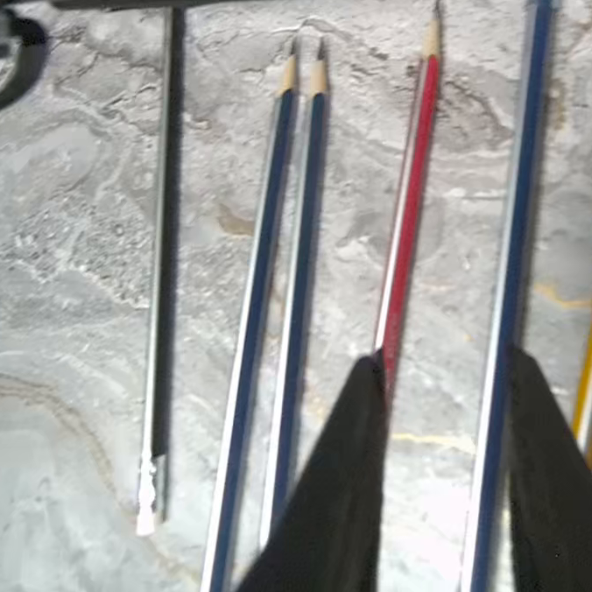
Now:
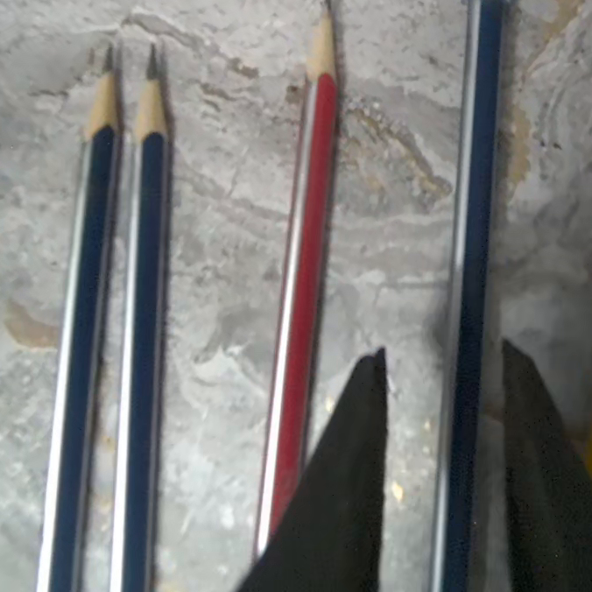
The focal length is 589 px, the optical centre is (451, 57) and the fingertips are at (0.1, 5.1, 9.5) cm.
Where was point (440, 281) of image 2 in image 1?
[501, 196]
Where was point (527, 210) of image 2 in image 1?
[563, 149]
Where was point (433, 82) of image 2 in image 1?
[503, 63]
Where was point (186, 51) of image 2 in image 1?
[342, 43]
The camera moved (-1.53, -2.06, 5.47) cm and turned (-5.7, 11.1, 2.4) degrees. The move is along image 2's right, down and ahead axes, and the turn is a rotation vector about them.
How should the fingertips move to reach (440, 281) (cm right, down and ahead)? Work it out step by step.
Match in image 1: (501, 196)
Lens distortion: small
With the camera's turn undone = (501, 196) rotated by (5.7, -11.1, -2.4) degrees = (391, 136)
Disparity in y = 136 − 281 = -145 px
Pixels from centre = 136 − 57 = 79 px
Depth = (focal length × move down − pixels from centre × move ahead) / disparity = (589 × (-2.06) − 79 × 5.47) / (-145) = (-1213.34 − 432.13) / (-145) = -1645.47 / (-145) = 11.3 cm
Right of the camera ≈ -0.2 cm
Down from the camera ≈ 4.0 cm
From the fingertips = (right, down, depth) − fingertips = (-0.2, 4.0, 11.3) − (0.1, 5.1, 9.5) = (-0.3, -1.1, 1.8) cm
Between the fingers? no
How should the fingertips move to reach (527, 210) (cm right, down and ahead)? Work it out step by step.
Match in image 1: (563, 149)
Lens distortion: small
With the camera's turn undone = (563, 149) rotated by (5.7, -11.1, -2.4) degrees = (449, 86)
Disparity in y = 86 − 210 = -124 px
Pixels from centre = 86 − 57 = 29 px
Depth = (focal length × move down − pixels from centre × move ahead) / disparity = (589 × (-2.06) − 29 × 5.47) / (-124) = (-1213.34 − 158.63) / (-124) = -1371.97 / (-124) = 11.1 cm
Right of the camera ≈ 1.4 cm
Down from the camera ≈ 2.7 cm
From the fingertips = (right, down, depth) − fingertips = (1.4, 2.7, 11.1) − (0.1, 5.1, 9.5) = (1.3, -2.4, 1.6) cm
Between the fingers? no
